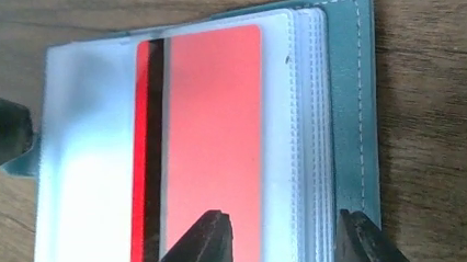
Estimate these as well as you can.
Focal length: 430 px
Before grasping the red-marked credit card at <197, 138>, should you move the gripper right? no
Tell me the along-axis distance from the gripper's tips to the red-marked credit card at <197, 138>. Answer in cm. 4.4cm
